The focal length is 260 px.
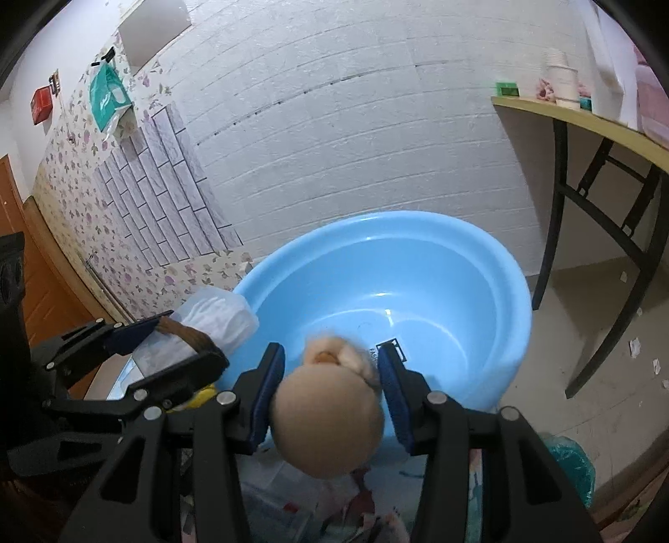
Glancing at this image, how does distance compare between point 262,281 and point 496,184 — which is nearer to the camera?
point 262,281

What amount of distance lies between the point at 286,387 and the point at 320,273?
0.215 metres

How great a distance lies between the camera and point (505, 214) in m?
0.661

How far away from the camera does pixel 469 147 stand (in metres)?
0.560

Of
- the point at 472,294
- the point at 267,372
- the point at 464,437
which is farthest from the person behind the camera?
the point at 472,294

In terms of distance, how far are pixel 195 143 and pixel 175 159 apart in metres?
0.105

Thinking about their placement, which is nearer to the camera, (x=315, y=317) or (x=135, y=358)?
(x=135, y=358)

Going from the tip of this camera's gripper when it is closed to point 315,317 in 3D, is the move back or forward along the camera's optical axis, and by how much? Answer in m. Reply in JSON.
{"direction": "forward", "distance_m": 0.164}

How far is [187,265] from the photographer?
996 millimetres

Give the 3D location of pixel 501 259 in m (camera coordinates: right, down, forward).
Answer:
(0.128, -0.017, 0.163)

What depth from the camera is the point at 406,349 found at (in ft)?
0.792

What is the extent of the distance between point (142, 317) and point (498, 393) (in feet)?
6.147

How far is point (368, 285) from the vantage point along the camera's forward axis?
298 millimetres

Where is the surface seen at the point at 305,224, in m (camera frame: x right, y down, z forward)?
(-0.084, -0.181, 0.800)

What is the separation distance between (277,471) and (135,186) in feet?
3.569

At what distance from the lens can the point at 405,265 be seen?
27.4cm

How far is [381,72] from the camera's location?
0.474 meters

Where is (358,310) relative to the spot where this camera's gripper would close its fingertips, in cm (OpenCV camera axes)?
(3.0, -0.3, 16.6)

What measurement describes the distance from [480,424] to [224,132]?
827 mm

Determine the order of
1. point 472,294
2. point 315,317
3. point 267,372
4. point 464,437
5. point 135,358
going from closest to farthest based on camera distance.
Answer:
point 464,437 < point 267,372 < point 135,358 < point 472,294 < point 315,317

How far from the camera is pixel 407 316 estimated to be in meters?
0.270

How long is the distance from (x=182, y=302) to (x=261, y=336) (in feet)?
3.847

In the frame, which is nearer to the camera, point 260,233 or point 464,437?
point 464,437

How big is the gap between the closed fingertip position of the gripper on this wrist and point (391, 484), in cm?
12.5

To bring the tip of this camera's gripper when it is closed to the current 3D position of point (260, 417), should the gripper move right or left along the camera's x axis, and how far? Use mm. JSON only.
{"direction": "left", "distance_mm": 25}

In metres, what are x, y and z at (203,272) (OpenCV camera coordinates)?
(-0.552, -0.041, 1.006)

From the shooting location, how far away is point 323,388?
84mm
